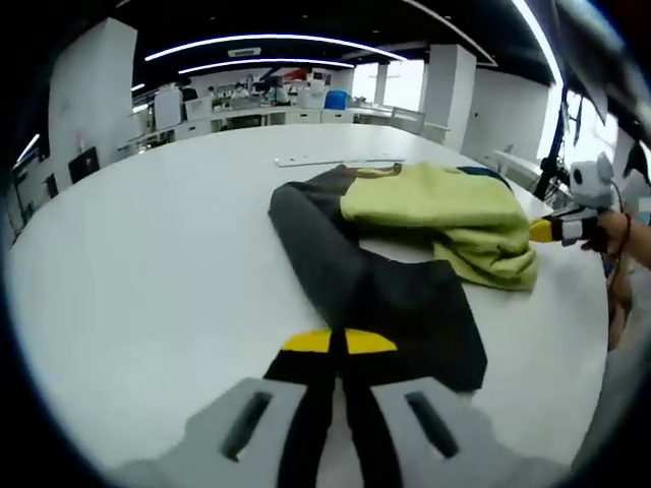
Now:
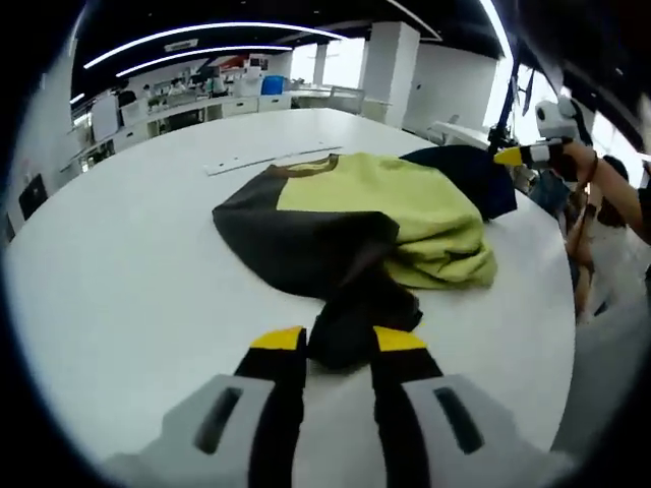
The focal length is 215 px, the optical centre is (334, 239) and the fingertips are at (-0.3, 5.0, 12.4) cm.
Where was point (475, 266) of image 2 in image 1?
[523, 264]
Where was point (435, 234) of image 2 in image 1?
[488, 225]
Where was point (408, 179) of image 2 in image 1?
[467, 187]
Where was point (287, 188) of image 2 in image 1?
[354, 185]
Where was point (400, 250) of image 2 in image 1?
[454, 239]
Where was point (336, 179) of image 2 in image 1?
[400, 182]
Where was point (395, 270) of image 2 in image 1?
[449, 259]
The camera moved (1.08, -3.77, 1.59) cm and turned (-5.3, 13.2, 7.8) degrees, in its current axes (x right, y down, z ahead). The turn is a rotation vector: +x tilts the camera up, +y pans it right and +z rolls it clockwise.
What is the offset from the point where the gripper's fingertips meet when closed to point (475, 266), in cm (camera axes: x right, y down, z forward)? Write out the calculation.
In image 1: (523, 264)
Lens distortion: too large to triangulate
Estimated depth ~ 17.2 cm
Right of the camera ~ 13.4 cm
Down from the camera ~ 2.6 cm
From the fingertips = (right, down, depth) - fingertips = (13.4, 2.6, 17.2) - (-0.3, 5.0, 12.4) = (13.7, -2.4, 4.8) cm
If I closed now, would that point be between the fingertips? no
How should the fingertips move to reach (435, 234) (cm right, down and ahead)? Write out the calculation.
In image 1: (488, 225)
Lens distortion: too large to triangulate
Estimated depth ~ 18.0 cm
Right of the camera ~ 9.2 cm
Down from the camera ~ -0.5 cm
From the fingertips = (right, down, depth) - fingertips = (9.2, -0.5, 18.0) - (-0.3, 5.0, 12.4) = (9.5, -5.5, 5.6) cm
If I closed now, would that point be between the fingertips? no
